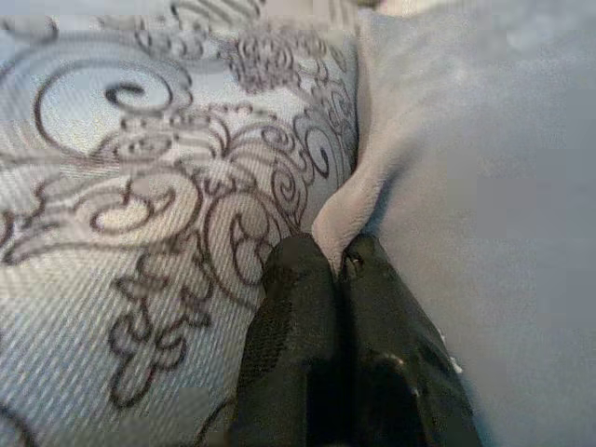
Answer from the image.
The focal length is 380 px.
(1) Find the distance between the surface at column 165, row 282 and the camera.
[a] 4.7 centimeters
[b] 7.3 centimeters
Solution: [b]
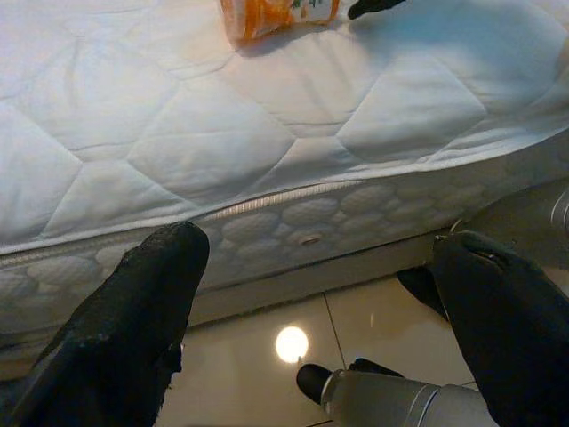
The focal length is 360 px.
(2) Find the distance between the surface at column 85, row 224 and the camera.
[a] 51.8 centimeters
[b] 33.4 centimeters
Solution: [b]
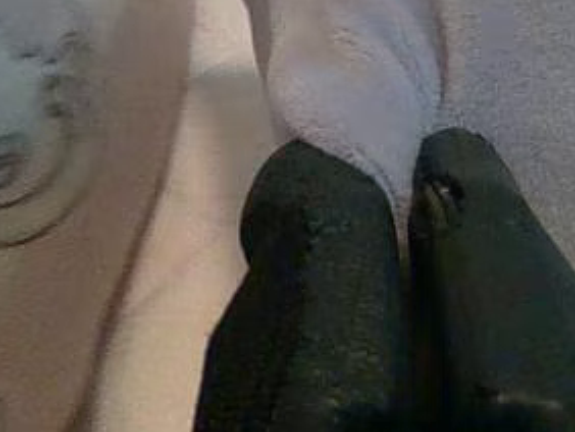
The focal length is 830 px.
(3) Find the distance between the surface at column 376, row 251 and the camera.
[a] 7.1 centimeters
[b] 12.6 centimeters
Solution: [a]
